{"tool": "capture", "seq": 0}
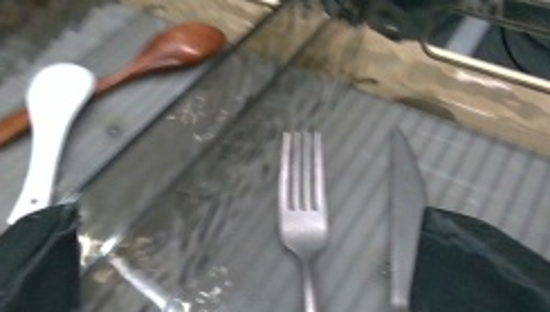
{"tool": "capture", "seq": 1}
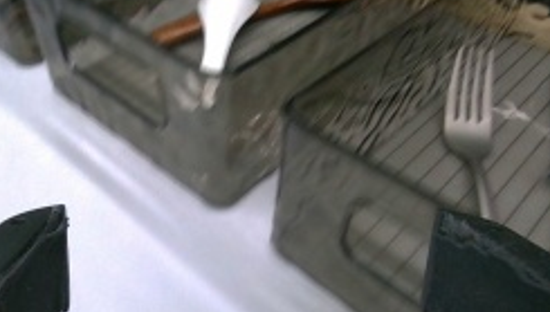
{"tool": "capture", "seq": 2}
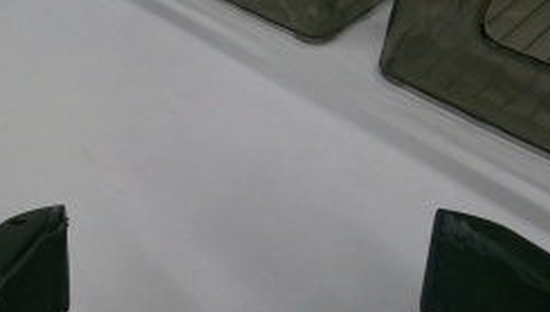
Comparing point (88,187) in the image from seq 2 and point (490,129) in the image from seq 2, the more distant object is point (490,129) in the image from seq 2.
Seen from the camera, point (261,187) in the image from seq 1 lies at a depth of 24.1 centimetres.
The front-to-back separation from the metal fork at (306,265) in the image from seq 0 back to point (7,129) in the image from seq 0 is 4.4 centimetres.
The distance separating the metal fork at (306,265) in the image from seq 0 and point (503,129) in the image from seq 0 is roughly 14.5 centimetres.
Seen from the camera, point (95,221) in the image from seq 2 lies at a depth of 15.6 centimetres.
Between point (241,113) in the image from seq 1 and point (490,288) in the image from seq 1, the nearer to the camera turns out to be point (490,288) in the image from seq 1.
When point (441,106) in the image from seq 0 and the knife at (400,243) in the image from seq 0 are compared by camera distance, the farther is point (441,106) in the image from seq 0.
